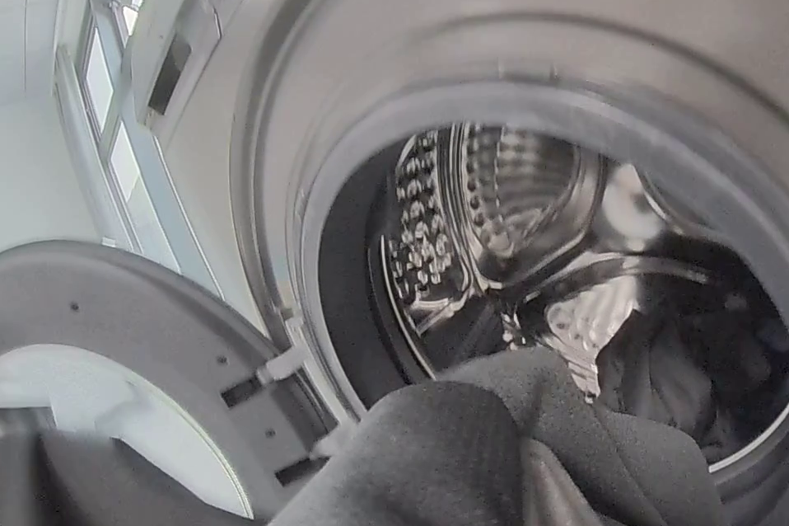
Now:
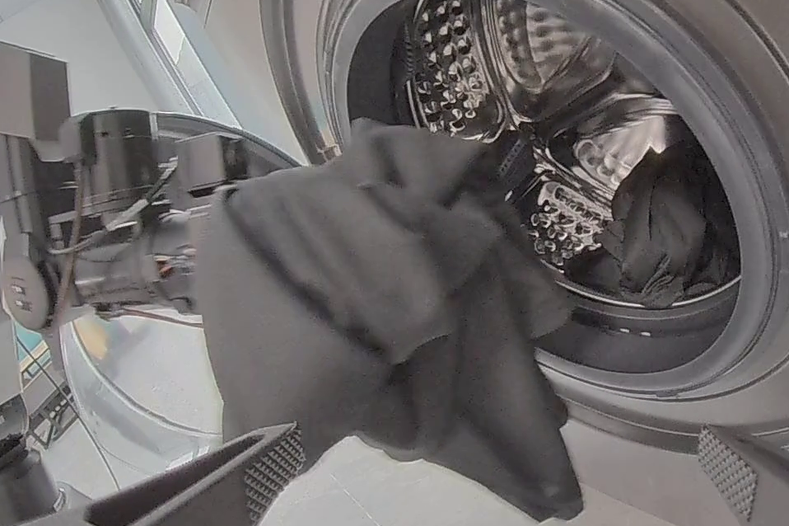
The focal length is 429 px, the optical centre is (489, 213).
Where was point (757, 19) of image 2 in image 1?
out of view
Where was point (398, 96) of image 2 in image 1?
[370, 253]
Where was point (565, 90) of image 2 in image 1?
[537, 252]
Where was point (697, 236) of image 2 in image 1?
[704, 396]
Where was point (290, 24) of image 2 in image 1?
[260, 160]
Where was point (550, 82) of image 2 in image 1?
[520, 244]
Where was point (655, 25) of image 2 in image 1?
[712, 157]
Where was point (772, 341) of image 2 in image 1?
out of view
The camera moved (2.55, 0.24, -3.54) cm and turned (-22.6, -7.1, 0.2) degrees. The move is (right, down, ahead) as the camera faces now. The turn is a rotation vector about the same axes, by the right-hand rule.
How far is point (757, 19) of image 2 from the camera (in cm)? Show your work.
Same point in image 1: out of view, so can't triangulate
Depth by eye ≈ 11.1 cm
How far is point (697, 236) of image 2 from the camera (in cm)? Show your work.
Same point in image 1: (704, 396)
Lens distortion: too large to triangulate
Depth by eye ≈ 31.3 cm
